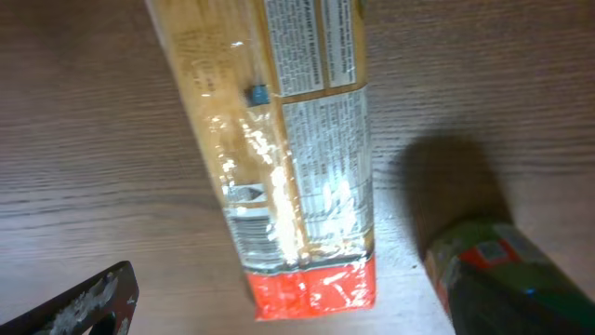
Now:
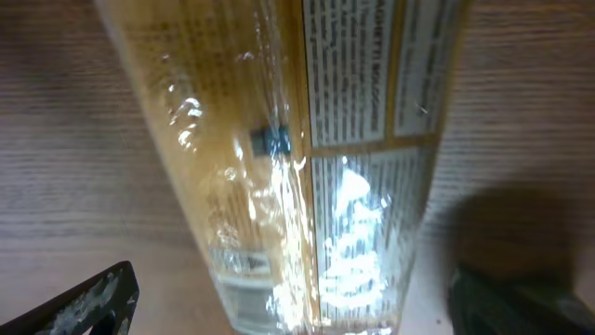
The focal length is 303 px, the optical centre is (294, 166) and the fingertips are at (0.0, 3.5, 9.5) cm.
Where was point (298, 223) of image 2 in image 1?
[280, 155]
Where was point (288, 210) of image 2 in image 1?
[273, 145]
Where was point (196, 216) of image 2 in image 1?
[212, 159]
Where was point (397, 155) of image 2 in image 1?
[335, 99]
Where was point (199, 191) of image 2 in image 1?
[213, 137]
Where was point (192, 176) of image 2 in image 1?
[208, 125]
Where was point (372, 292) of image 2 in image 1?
[342, 215]
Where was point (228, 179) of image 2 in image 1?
[231, 125]
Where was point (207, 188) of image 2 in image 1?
[218, 134]
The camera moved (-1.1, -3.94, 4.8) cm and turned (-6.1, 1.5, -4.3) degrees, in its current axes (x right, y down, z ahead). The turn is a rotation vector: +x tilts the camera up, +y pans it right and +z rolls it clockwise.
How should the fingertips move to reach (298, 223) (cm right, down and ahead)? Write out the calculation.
In image 1: (280, 155)
Lens distortion: small
Without the rotation = (280, 155) rotated by (6.1, -1.5, 4.3) degrees = (274, 121)
Shift in y = 121 - 223 = -102 px
Pixels from centre = 121 - 166 = -45 px
Depth = (focal length · move down - pixels from centre · move ahead) / shift = (303 · (-3.94) - (-45) · 4.8) / (-102) = (-1193.82 - (-216)) / (-102) = -977.82 / (-102) = 9.6 cm
Right of the camera = (x - centre x) · depth / focal length = (298 - 294) · 9.6 / 303 = 0.1 cm
Down from the camera = (y - centre y) · depth / focal length = (223 - 166) · 9.6 / 303 = 1.8 cm
Offset = (right, down, depth) - fingertips = (0.1, 1.8, 9.6) - (0.0, 3.5, 9.5) = (0.1, -1.7, 0.1) cm
Between the fingers? maybe
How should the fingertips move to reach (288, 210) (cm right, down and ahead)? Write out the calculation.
In image 1: (273, 145)
Lens distortion: small
Without the rotation = (273, 145) rotated by (6.1, -1.5, 4.3) degrees = (268, 110)
Shift in y = 110 - 210 = -100 px
Pixels from centre = 110 - 166 = -56 px
Depth = (focal length · move down - pixels from centre · move ahead) / shift = (303 · (-3.94) - (-56) · 4.8) / (-100) = (-1193.82 - (-268.8)) / (-100) = -925.02 / (-100) = 9.3 cm
Right of the camera = (x - centre x) · depth / focal length = (288 - 294) · 9.3 / 303 = -0.2 cm
Down from the camera = (y - centre y) · depth / focal length = (210 - 166) · 9.3 / 303 = 1.4 cm
Offset = (right, down, depth) - fingertips = (-0.2, 1.4, 9.3) - (0.0, 3.5, 9.5) = (-0.2, -2.1, -0.2) cm
Between the fingers? no
